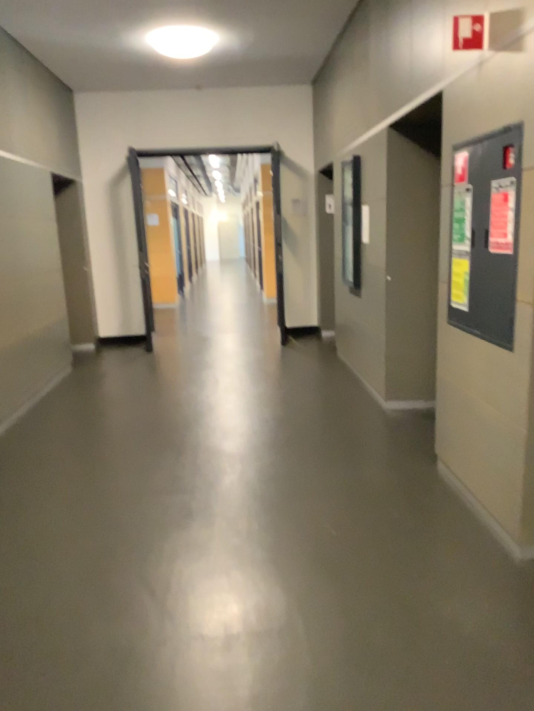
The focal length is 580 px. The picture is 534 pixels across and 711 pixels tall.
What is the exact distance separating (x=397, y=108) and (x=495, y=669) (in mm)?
3085

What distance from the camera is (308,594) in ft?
7.59

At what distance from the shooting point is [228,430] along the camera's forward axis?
427cm

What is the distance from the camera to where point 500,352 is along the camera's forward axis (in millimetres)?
2488

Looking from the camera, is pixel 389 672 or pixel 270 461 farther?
pixel 270 461

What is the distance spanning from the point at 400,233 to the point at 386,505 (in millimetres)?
2111

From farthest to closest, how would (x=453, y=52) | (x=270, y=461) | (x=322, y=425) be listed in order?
(x=322, y=425) > (x=270, y=461) > (x=453, y=52)

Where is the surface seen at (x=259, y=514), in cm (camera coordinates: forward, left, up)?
(298, 5, -82)

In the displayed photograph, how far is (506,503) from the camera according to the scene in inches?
100.0

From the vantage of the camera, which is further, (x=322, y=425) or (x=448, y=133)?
(x=322, y=425)

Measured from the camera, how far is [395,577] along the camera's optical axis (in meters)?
2.40

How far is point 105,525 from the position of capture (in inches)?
115

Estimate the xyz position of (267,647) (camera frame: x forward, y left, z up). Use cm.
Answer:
(204, 0, -103)

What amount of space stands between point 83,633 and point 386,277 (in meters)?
3.13

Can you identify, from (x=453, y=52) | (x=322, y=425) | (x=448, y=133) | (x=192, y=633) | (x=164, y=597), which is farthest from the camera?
(x=322, y=425)

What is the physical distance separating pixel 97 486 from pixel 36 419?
1.60 m

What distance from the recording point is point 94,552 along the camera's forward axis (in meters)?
2.68

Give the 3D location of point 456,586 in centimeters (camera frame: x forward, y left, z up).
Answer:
(232, -75, -93)

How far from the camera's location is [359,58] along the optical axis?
477cm

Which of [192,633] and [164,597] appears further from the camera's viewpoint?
[164,597]

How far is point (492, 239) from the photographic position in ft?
8.25

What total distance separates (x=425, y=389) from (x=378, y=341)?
20.0 inches

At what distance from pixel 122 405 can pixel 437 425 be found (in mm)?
2698
